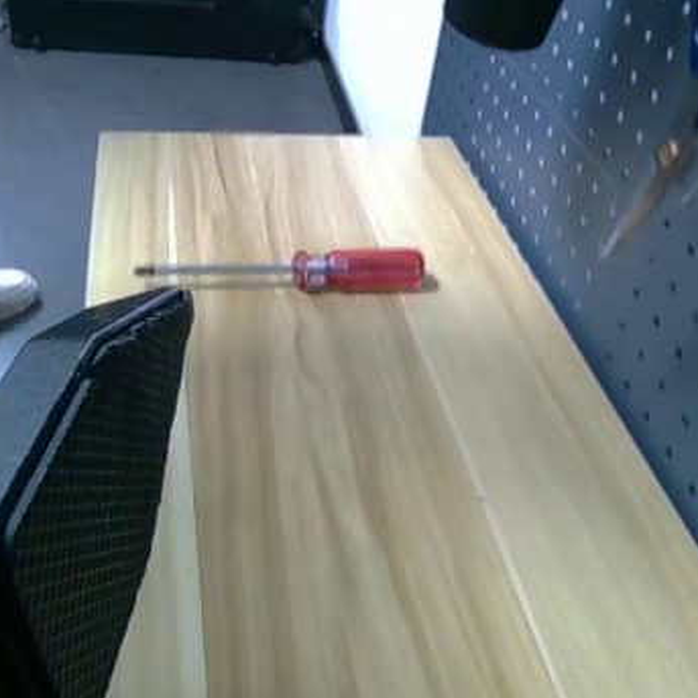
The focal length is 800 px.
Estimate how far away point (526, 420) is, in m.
0.448
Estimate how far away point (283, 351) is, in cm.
46.3
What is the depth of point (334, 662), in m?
0.319
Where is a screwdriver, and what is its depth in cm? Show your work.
Position in the image: (344, 269)
Endpoints: (135, 270), (424, 270)
Span in pixels = 424 − 135 = 289 px
Real span ≈ 18.3 cm
Depth = focal length × real span ÷ span in pixels = 800 × 18.3 ÷ 289 = 50.7 cm
